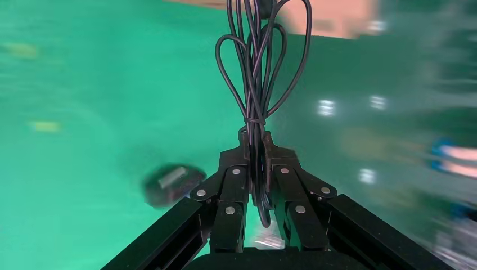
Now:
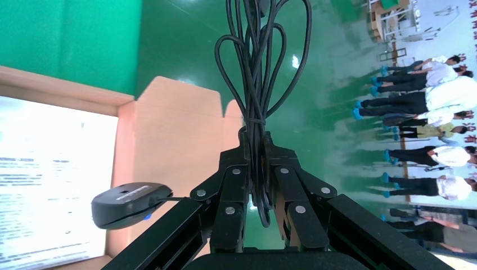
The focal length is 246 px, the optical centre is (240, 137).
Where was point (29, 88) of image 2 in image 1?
out of view
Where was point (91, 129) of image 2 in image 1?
out of view
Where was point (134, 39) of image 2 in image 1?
out of view
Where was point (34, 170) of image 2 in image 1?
out of view
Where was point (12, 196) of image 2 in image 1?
out of view
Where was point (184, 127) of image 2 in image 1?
out of view
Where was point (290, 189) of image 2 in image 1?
on the gripper
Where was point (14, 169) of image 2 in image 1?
out of view
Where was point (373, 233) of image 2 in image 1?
on the gripper
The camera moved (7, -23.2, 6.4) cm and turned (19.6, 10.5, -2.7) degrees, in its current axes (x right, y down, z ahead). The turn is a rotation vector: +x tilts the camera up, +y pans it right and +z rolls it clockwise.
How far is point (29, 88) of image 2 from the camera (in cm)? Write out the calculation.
Same point in image 1: out of view, so can't triangulate
Depth by eye: about 30.3 cm
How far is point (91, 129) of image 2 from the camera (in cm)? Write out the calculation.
Same point in image 1: out of view, so can't triangulate
Depth by eye: about 35.8 cm
